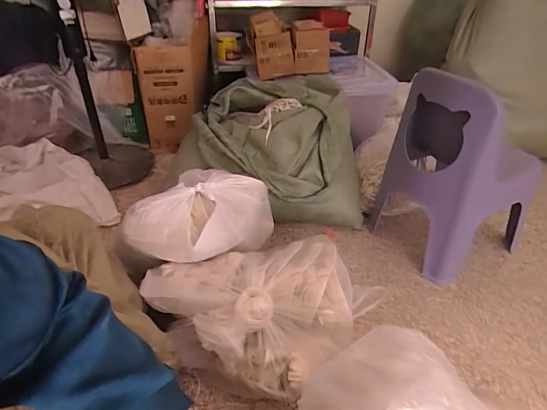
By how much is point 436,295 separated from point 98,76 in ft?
5.62

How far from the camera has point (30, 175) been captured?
167.1 cm

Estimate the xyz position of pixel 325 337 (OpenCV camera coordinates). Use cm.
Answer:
(11.3, 28.9, 83.2)

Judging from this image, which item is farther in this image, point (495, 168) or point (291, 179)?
point (291, 179)

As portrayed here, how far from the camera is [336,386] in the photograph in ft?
1.92

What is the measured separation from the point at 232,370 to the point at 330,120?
0.84m

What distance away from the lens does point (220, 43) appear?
1.76 meters

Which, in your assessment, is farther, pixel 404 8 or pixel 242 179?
pixel 404 8

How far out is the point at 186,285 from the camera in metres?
0.86

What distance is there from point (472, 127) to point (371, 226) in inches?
18.55

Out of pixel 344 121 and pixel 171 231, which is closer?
pixel 171 231

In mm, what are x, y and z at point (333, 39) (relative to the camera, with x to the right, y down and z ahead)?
(235, -650, 1500)

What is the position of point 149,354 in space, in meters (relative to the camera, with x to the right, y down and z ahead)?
(-0.099, 0.119, 0.304)

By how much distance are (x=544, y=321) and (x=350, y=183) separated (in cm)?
68.1

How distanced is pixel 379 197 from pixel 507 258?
1.412 feet

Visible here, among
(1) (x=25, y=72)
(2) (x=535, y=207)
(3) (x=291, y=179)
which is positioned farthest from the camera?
(1) (x=25, y=72)

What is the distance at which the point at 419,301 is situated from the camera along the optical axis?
1084 mm

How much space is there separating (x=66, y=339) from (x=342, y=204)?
3.595 ft

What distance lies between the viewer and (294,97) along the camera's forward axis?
127.4cm

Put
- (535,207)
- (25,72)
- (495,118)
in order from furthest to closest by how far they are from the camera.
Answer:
(25,72), (535,207), (495,118)

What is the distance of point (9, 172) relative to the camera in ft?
5.61

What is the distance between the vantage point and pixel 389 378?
0.54 m

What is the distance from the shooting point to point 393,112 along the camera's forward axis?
161.7 cm
